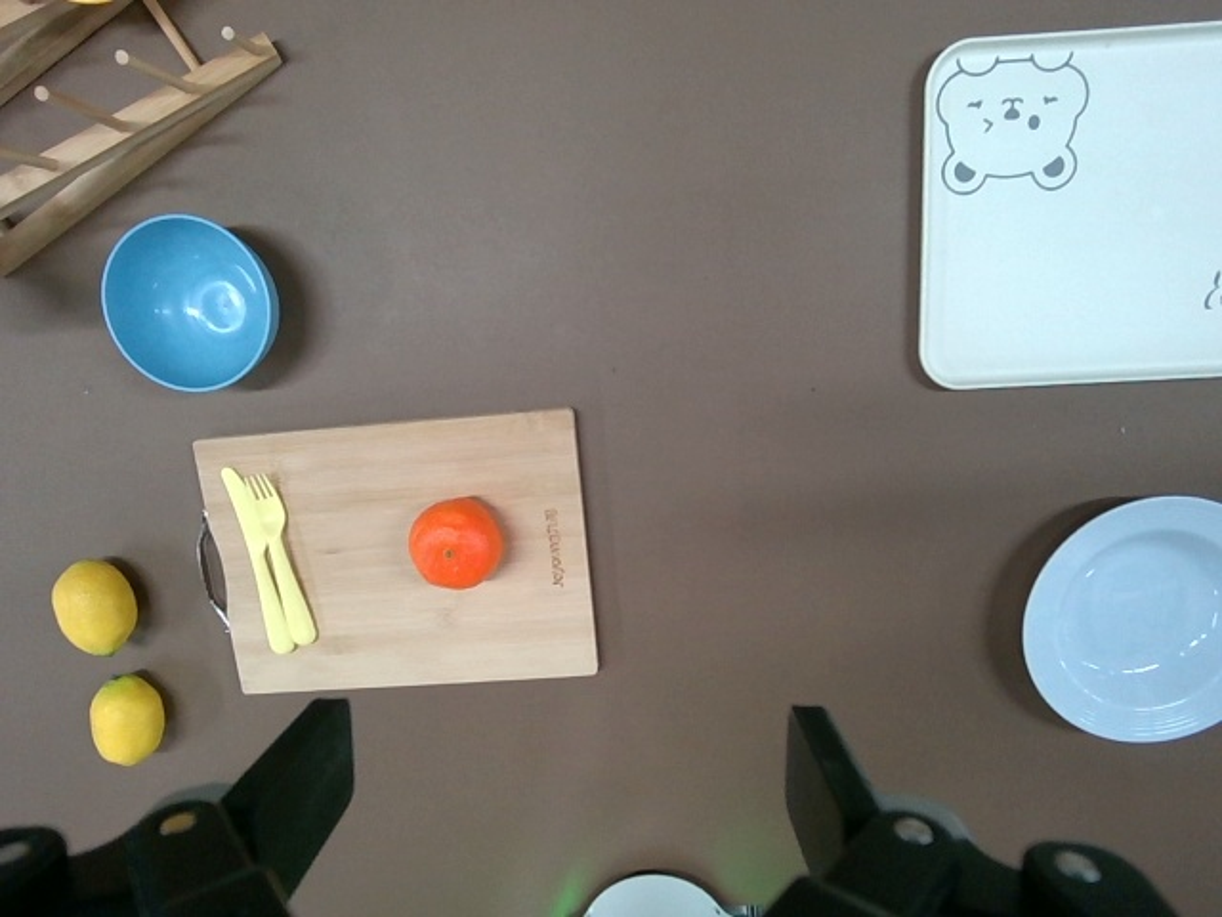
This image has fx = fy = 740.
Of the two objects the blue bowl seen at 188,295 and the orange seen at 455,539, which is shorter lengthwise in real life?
orange
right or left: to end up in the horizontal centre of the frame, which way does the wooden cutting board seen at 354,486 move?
right
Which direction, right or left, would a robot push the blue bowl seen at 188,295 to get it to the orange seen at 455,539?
right
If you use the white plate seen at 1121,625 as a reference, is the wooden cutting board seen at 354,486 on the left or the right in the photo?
left
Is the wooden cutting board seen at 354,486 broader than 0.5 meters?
nope
